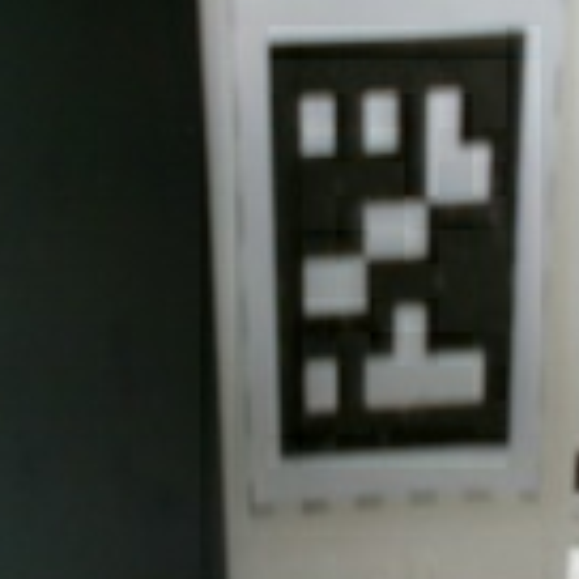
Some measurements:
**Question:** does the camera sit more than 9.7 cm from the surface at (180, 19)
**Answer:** Yes.

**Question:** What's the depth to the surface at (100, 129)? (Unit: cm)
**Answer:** 20.6 cm.

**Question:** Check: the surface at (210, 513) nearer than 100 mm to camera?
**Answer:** No.

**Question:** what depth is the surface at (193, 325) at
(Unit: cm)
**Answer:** 21.7 cm.

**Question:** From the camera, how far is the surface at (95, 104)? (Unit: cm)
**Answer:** 20.5 cm.

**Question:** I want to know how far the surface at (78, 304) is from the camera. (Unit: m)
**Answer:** 0.218 m.

